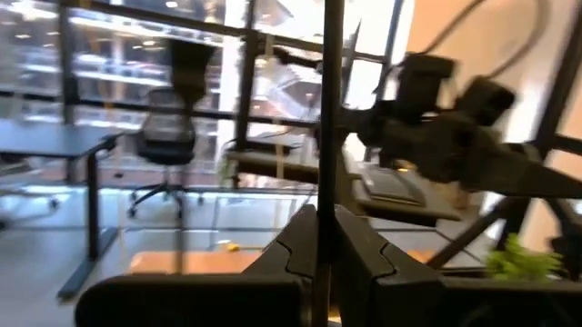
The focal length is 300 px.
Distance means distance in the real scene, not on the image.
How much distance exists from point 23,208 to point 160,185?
100.3 cm

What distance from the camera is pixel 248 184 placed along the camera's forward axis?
3.33m

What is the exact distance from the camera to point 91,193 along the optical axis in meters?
1.71

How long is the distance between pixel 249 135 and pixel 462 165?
32.36 inches

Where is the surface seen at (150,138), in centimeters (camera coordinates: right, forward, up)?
(-128.5, 262.9, 25.1)

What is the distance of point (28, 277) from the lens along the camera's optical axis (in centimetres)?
161.3

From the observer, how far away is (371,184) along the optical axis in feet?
3.41

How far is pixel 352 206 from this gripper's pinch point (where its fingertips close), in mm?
461

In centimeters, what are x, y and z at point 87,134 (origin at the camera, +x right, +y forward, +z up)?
(-124.8, 176.7, 19.2)

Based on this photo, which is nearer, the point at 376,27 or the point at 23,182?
the point at 23,182

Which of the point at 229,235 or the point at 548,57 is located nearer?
the point at 229,235

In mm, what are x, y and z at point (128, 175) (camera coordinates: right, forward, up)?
(-1573, 2787, -89)

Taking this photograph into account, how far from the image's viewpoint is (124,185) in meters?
2.80

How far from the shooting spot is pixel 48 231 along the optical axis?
2061 mm

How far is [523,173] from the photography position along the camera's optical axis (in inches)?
9.93

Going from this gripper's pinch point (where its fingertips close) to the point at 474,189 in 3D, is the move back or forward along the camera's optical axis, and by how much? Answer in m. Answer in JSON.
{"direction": "forward", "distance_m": 0.167}

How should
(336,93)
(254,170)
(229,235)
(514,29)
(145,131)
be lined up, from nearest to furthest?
(336,93), (254,170), (229,235), (145,131), (514,29)

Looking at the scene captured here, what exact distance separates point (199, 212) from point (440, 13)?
9.992ft

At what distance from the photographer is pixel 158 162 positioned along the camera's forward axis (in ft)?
8.45

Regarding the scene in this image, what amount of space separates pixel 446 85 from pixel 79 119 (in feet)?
10.56

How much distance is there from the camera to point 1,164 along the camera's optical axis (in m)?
1.98

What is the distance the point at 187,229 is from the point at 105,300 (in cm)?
250.5

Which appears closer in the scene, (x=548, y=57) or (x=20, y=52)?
(x=20, y=52)

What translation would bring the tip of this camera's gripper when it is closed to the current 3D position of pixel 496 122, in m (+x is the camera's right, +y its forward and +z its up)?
(0.213, 0.213, 0.068)

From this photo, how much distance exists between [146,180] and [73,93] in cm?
100.7

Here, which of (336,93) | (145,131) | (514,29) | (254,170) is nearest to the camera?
(336,93)

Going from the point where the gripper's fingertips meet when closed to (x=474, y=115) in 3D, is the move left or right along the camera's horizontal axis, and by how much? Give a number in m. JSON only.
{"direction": "right", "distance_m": 0.188}
